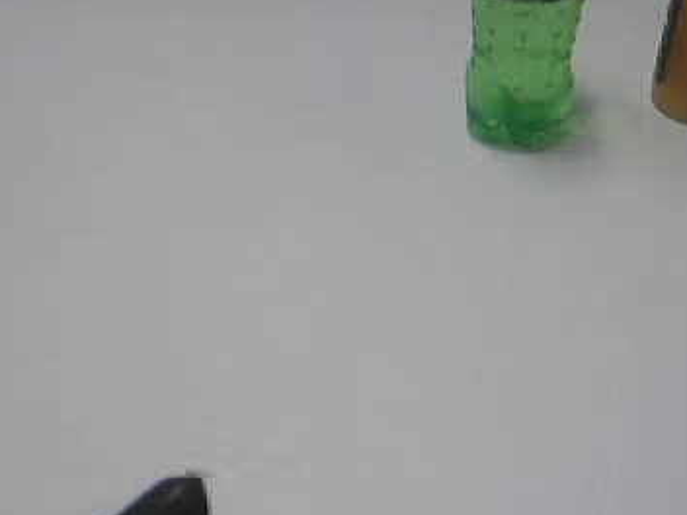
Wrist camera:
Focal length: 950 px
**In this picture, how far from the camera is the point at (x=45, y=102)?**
58.4cm

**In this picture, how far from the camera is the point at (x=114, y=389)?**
43.1cm

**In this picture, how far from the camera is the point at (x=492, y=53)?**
50.3cm

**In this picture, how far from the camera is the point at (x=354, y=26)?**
62.7cm

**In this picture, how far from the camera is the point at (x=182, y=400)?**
42.3cm

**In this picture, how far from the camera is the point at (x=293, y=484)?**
38.9cm

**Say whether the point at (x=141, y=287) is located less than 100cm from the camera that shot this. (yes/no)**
Yes

